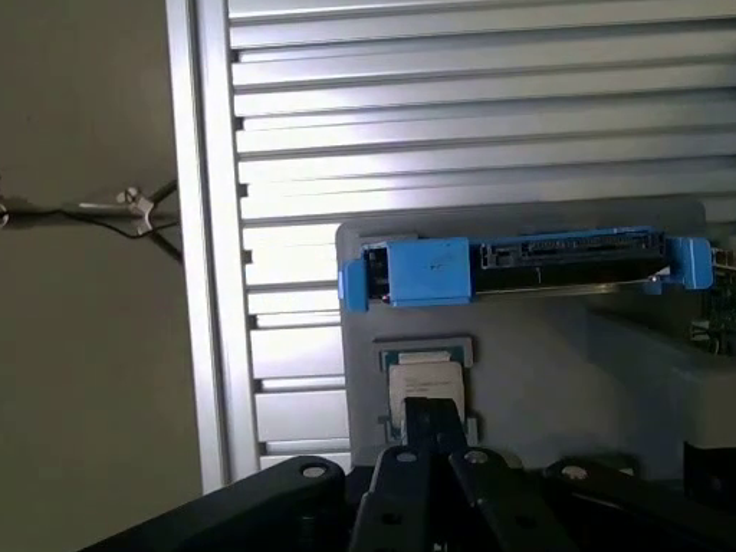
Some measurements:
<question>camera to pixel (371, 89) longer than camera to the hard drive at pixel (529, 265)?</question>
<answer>yes</answer>
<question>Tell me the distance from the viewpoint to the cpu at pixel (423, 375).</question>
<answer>Around 32.0 cm.</answer>
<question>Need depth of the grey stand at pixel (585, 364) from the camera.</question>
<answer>It's roughly 32.8 cm from the lens.</answer>
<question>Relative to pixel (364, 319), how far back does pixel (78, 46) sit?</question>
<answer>I'd say 81.9 cm.</answer>
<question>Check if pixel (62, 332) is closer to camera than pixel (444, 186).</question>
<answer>no</answer>
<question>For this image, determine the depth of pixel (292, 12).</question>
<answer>Around 32.6 cm.</answer>
